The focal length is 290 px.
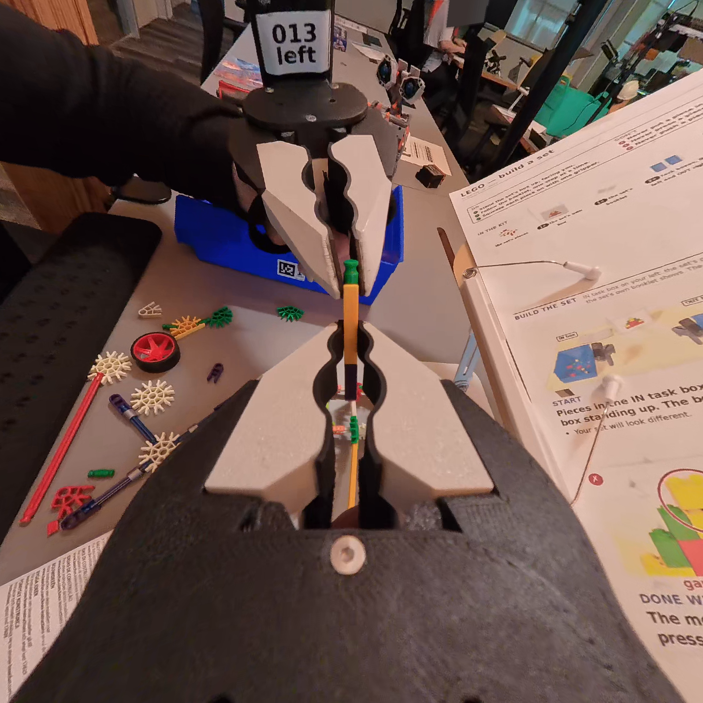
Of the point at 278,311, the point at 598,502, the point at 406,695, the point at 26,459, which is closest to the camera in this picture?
the point at 406,695

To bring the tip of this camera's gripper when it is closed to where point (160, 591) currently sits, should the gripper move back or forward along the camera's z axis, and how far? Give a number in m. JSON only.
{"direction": "back", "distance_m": 0.107}

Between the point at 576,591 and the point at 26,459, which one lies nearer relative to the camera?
the point at 576,591

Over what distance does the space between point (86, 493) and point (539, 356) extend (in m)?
0.39

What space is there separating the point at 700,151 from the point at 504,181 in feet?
0.48

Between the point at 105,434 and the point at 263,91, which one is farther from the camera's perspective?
the point at 105,434

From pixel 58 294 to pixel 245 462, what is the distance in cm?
39.4

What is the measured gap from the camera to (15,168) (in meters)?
0.57

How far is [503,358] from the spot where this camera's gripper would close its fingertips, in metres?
0.13

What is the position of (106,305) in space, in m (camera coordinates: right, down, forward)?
(-0.276, -0.052, 0.333)

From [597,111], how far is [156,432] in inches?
97.69

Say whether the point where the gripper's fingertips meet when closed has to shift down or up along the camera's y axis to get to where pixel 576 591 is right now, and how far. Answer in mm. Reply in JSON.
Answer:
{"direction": "down", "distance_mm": 55}

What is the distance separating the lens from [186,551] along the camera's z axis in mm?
53

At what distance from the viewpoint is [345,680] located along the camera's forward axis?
3.8cm

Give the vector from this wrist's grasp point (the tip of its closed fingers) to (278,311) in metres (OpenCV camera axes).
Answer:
(-0.103, -0.042, 0.259)

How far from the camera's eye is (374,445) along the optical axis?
0.07 metres

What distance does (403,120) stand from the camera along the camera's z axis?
68.3cm

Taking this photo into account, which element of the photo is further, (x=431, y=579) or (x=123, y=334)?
(x=123, y=334)

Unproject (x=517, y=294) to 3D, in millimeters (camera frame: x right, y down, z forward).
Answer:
(144, -50, 255)

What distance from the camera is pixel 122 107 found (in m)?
0.29

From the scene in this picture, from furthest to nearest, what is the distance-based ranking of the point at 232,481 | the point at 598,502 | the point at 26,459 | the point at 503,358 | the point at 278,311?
1. the point at 278,311
2. the point at 26,459
3. the point at 503,358
4. the point at 598,502
5. the point at 232,481

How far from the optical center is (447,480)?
6.5cm

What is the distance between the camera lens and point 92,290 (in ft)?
1.09

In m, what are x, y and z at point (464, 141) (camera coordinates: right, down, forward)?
(0.855, -1.586, 2.232)

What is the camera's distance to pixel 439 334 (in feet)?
1.56

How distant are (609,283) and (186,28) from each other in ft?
17.86

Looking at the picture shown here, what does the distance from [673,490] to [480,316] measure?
147 millimetres
